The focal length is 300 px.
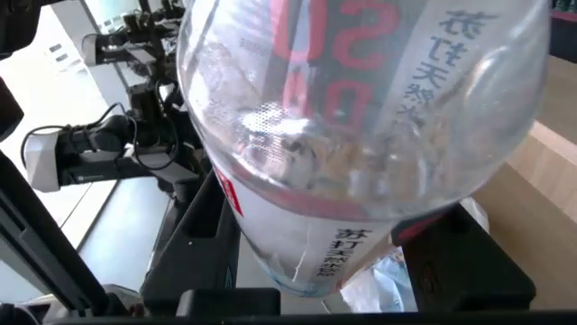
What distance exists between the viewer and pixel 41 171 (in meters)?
0.684

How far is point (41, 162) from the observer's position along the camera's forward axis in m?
0.680

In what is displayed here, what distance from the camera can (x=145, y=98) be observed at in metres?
0.631

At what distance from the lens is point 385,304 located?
1.526 ft

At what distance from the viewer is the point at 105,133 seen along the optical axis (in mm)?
659

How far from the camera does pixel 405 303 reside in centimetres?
47.1

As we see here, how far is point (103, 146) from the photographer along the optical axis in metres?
0.671

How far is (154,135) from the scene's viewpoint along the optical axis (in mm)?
651
